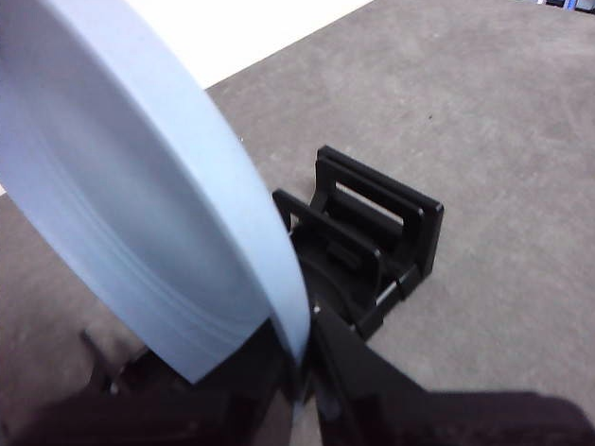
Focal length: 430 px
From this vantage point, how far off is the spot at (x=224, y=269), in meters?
approx. 0.136 meters
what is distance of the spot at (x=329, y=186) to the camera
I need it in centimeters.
approx. 38.6 centimeters
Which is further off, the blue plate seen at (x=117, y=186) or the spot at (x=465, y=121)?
the spot at (x=465, y=121)
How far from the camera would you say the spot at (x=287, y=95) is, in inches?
approx. 23.2 inches
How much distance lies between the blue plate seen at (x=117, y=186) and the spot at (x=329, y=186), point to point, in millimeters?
approx. 260 millimeters
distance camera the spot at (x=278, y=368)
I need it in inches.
approx. 3.5 inches
